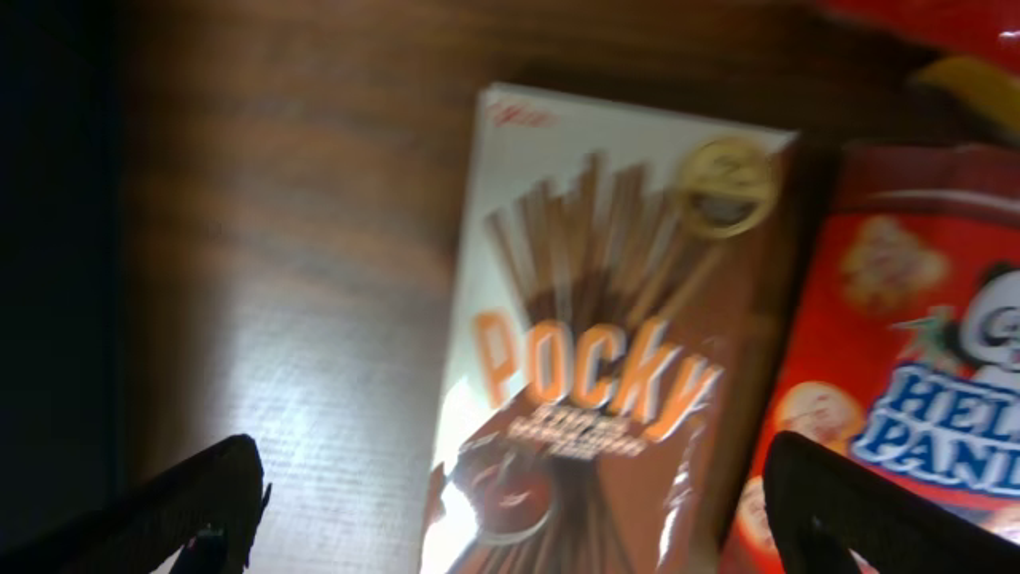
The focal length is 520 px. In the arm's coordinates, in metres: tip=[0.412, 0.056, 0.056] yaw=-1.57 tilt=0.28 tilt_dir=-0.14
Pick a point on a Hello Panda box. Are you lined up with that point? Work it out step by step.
Hello Panda box: pixel (898, 385)
Spot straight below the gripper: (498, 393)
Offset right in the picture: about 0.096 m
Offset up in the picture: about 0.007 m
Picture right, in the arm's axes = (cos(yaw), sin(yaw)) = (cos(-1.57), sin(-1.57)) = (0.001, -1.000)
Picture up, in the arm's axes = (-sin(yaw), cos(yaw)) = (1.000, 0.001)
Move = offset right * picture right + offset up * picture up = 0.096 * (0.001, -1.000) + 0.007 * (1.000, 0.001) = (0.007, -0.096) m
Target = tip + move = (0.412, 0.056) + (0.007, -0.096) = (0.419, -0.040) m
Length of the move = sqrt(0.007^2 + (-0.096)^2) = 0.096 m
Lined up (within 0.02 m)? 0.096 >= 0.02, so no
